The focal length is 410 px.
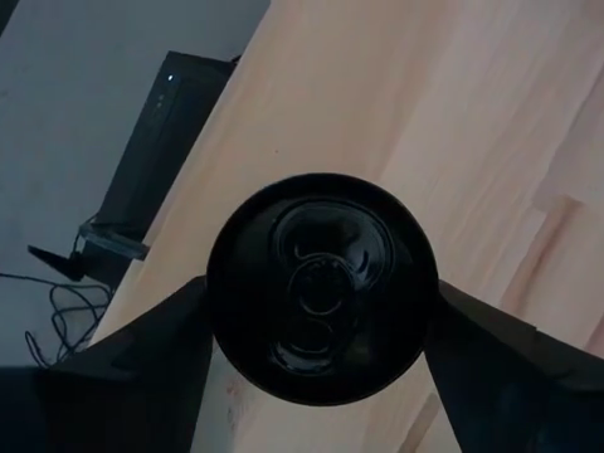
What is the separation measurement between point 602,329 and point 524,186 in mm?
247

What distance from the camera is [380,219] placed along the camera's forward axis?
101mm

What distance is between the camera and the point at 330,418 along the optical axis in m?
0.251

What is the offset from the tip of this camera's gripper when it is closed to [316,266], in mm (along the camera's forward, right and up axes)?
(-10, -3, 11)

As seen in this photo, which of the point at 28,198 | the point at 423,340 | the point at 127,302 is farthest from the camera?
the point at 28,198

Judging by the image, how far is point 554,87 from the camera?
0.252 metres

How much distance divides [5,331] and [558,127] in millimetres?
1501

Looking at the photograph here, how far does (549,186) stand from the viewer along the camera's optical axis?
1.310 ft

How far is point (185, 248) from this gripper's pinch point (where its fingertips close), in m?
0.161

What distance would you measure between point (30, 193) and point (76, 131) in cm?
23.7

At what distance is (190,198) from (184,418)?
0.612ft

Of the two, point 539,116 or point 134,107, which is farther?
point 134,107

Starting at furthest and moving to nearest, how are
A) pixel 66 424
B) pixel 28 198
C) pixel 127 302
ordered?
pixel 28 198
pixel 127 302
pixel 66 424

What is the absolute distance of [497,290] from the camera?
39.9 centimetres

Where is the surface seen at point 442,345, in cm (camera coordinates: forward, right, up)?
(9.2, 3.2, -2.7)

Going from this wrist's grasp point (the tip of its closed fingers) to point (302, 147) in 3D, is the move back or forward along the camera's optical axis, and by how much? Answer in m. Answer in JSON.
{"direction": "forward", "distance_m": 0.142}

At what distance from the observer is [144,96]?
122.6 centimetres

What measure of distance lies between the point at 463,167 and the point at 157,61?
3.955 ft

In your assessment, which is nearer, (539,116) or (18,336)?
(539,116)

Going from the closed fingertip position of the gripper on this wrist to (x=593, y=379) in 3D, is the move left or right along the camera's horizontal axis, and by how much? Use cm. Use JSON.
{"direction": "right", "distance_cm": 3.5}

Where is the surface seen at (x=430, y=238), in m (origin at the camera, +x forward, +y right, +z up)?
(0.252, 0.079, -0.007)

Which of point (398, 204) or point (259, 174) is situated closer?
point (398, 204)

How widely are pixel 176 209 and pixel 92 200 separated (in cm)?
113.1

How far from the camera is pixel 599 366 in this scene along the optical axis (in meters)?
0.064

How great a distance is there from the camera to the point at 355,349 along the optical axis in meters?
0.098

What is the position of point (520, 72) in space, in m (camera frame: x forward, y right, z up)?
(0.253, 0.133, 0.094)

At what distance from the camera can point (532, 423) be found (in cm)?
6.4
